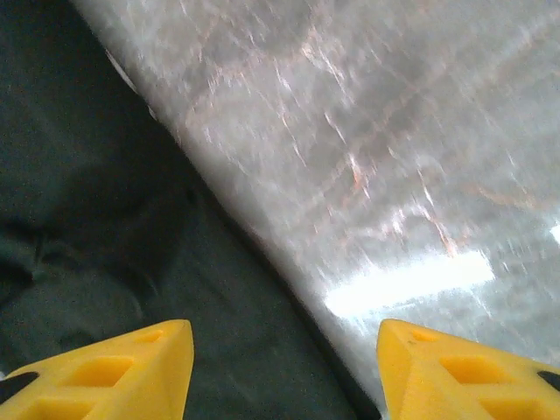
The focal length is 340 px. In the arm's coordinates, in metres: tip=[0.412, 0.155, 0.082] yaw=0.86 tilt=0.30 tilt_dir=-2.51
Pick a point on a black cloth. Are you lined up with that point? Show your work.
Black cloth: pixel (119, 244)
Going straight down, the gripper lands at: (327, 235)
Error right in the picture ≈ -0.098 m
Error up in the picture ≈ -0.010 m
Picture right, in the arm's axes = (cos(yaw), sin(yaw)) = (cos(0.86), sin(0.86)) = (0.652, 0.758)
Picture up, in the arm's axes = (-sin(yaw), cos(yaw)) = (-0.758, 0.652)
Move = error right × picture right + error up × picture up = -0.098 × (0.652, 0.758) + (-0.010) × (-0.758, 0.652) = (-0.056, -0.081) m
New position = tip + move = (0.412, 0.155) + (-0.056, -0.081) = (0.356, 0.074) m
Length of the move = √((-0.056)² + (-0.081)²) = 0.098 m
Lined up (within 0.02 m)? 0.098 ≥ 0.02, so no
